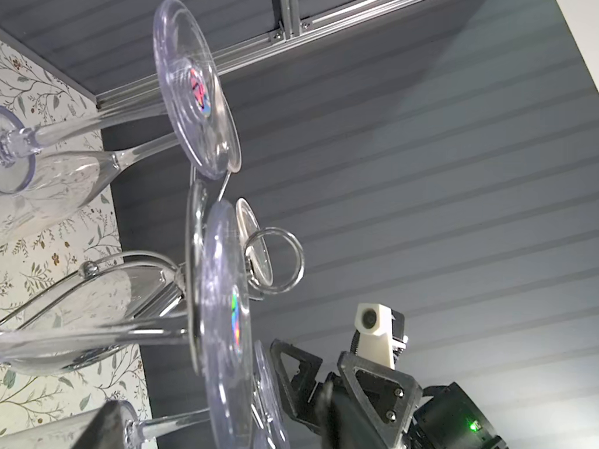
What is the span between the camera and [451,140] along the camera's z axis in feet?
2.659

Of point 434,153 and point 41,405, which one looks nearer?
point 41,405

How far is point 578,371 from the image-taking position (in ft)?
2.552

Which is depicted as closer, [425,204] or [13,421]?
[13,421]

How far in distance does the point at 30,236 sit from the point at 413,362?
2.231 feet

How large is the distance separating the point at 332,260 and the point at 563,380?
16.24 inches

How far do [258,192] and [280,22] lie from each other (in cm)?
33.0

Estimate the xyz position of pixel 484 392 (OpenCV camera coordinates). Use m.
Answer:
(0.309, 0.269, 0.780)

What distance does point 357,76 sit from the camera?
82.7cm

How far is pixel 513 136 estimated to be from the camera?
806 millimetres

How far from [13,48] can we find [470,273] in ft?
2.840

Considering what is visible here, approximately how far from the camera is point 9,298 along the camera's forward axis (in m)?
0.434

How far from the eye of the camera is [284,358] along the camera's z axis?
0.470 metres

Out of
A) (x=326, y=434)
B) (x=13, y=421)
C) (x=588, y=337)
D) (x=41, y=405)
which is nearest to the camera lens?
(x=326, y=434)

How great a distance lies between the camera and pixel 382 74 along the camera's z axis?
825 mm

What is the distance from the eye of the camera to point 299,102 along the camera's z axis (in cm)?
82.9

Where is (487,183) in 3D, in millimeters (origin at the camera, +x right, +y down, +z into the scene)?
(335, -74, 802)
